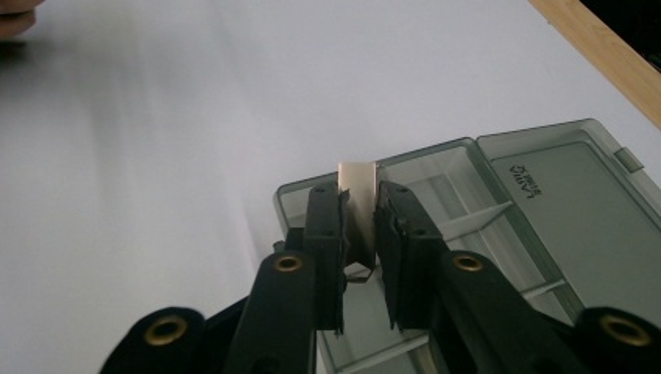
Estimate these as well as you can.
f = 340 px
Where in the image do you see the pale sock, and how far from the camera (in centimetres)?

Pale sock not visible

Pixel 365,236 and pixel 267,318: distance? In centimetres, please. No need to be exact. Number only.

5

Depth estimate for pixel 387,231, please. In centimetres, please. No need to be exact. Number only.

8

Locate a small pale strip and estimate the distance from the camera (centimetres).

357,187, 10 cm

